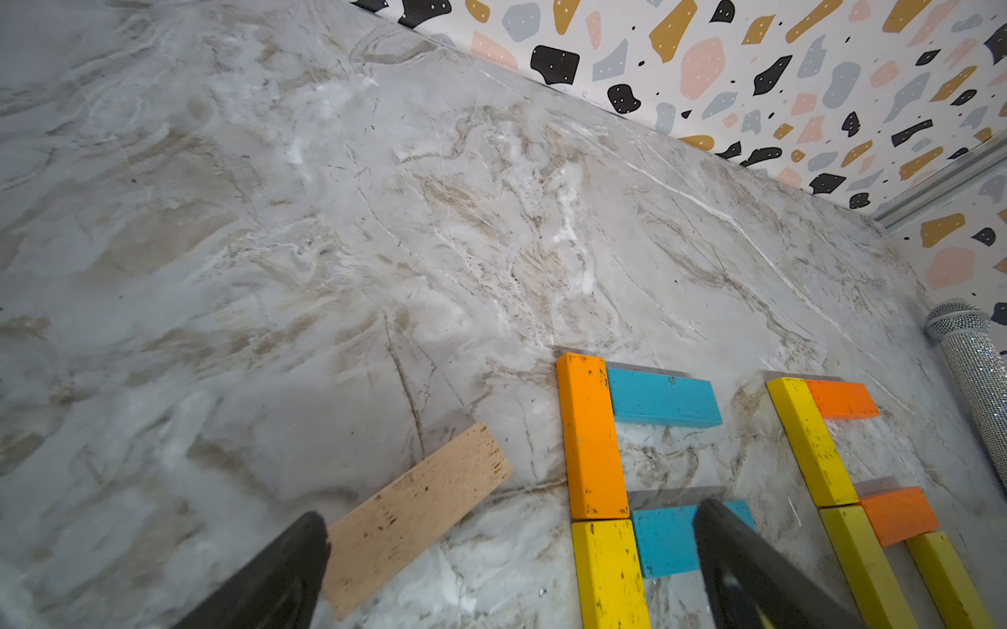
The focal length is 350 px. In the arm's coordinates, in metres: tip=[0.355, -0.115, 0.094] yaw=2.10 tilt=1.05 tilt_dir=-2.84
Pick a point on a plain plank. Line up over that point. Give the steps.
Plain plank: pixel (419, 512)
Going straight down, the gripper lands at: (438, 537)
Gap right in the image ≈ -0.009 m
Gap up in the image ≈ 0.009 m
Image right, in the arm's axes = (cos(yaw), sin(yaw)) = (cos(2.10), sin(2.10)) = (-0.505, 0.863)
Image up, in the arm's axes = (-sin(yaw), cos(yaw)) = (-0.863, -0.505)
Move = gap right × image right + gap up × image up = -0.009 × (-0.505, 0.863) + 0.009 × (-0.863, -0.505) = (-0.003, -0.012) m
Goal = tip + move = (0.355, -0.115) + (-0.003, -0.012) = (0.352, -0.127) m
Distance to move = √((-0.003)² + (-0.012)²) = 0.012 m
Lined up before moving (within 0.02 m)? 0.012 < 0.02, so yes
